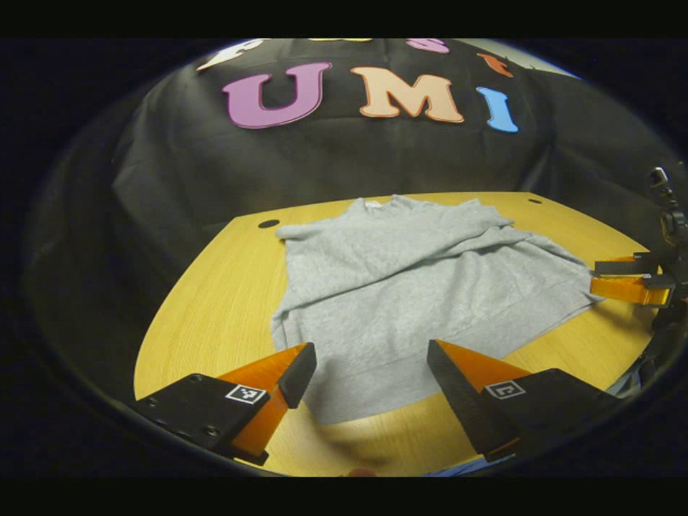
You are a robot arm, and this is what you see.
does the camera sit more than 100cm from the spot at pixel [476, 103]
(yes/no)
No.
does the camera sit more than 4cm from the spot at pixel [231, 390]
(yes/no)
Yes.
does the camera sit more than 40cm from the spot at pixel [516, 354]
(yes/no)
No.
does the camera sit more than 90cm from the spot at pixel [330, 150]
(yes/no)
No.
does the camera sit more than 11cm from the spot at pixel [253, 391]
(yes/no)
No.
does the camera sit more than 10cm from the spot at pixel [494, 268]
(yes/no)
Yes.
